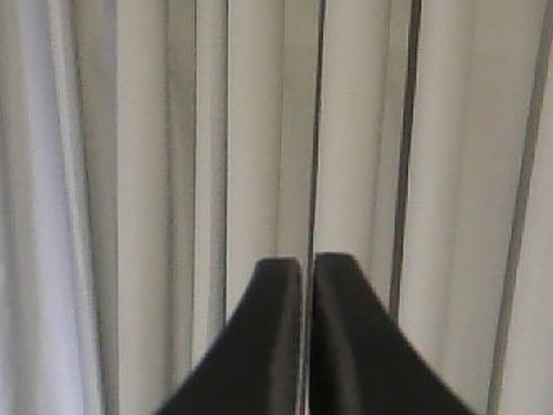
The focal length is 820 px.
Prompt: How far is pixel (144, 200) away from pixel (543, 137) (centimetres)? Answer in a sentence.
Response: As the crow flies, pixel (144, 200) to pixel (543, 137) is 47.1cm.

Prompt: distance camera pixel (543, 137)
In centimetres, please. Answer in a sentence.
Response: The depth at pixel (543, 137) is 92.4cm.

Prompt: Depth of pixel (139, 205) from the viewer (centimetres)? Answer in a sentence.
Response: Looking through the camera, pixel (139, 205) is about 99.8cm away.

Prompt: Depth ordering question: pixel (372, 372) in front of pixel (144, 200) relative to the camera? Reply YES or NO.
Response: YES

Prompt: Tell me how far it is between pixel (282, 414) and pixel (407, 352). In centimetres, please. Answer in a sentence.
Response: The direct distance between pixel (282, 414) and pixel (407, 352) works out to 1.8cm.

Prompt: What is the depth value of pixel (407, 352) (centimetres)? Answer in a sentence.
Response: Measured from the camera, pixel (407, 352) is 9.2cm away.

